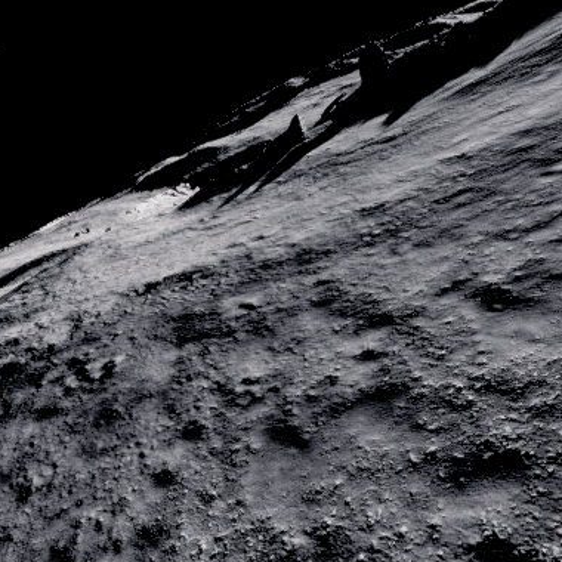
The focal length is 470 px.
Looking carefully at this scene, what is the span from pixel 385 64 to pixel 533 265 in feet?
154

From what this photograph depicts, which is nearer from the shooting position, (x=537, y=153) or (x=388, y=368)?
(x=388, y=368)

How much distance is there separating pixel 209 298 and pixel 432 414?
33.7 feet

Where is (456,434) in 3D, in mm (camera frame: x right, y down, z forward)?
(2186, 1901, 5648)

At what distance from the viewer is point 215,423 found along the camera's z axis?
8.94m

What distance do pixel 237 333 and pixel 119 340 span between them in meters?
5.61

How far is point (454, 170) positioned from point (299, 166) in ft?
64.4

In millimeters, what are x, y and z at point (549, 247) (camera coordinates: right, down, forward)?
(4783, -592, 8002)

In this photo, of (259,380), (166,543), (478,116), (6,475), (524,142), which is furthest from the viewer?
(478,116)

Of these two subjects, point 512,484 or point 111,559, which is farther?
point 111,559

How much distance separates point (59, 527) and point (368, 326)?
6.59 metres

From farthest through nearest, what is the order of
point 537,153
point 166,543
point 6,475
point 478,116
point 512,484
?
point 478,116 > point 537,153 > point 6,475 > point 166,543 > point 512,484

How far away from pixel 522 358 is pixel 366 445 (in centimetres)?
243

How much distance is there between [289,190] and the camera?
89.1ft

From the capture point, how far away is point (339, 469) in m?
6.27

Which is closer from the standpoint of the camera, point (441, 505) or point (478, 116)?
point (441, 505)

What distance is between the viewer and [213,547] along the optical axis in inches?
252

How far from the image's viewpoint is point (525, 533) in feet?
14.0

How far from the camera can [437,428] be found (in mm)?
5896

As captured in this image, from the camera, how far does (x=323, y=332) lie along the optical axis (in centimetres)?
978

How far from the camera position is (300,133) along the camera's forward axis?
41.4m

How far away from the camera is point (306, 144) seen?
1568 inches

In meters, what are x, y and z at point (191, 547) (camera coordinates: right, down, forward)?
(-1.21, 3.69, 6.60)
